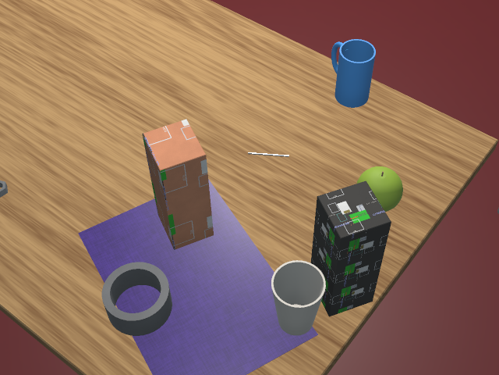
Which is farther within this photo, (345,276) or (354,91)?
(354,91)

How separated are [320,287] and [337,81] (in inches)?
18.77

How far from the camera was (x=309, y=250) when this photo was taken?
1172 millimetres

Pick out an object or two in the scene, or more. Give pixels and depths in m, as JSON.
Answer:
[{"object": "box", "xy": [179, 183], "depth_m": 1.054}]

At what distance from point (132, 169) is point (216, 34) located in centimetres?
38.9

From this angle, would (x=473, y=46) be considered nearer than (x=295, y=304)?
No

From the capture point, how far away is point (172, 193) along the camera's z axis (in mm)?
1065

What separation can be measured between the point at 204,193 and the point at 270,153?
0.24 metres

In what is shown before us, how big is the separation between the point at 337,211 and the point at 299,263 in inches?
4.66

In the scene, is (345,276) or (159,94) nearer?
(345,276)

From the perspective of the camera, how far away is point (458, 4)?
2707mm

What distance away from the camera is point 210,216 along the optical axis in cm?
114.9

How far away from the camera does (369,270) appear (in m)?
1.03

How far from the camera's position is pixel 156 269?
1097 millimetres

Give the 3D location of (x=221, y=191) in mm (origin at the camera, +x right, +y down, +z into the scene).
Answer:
(-49, 7, 1250)

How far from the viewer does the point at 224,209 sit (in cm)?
122.5

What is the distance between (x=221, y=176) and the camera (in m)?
1.27

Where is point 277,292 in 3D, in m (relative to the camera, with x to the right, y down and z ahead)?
(0.042, 0.154, 1.053)
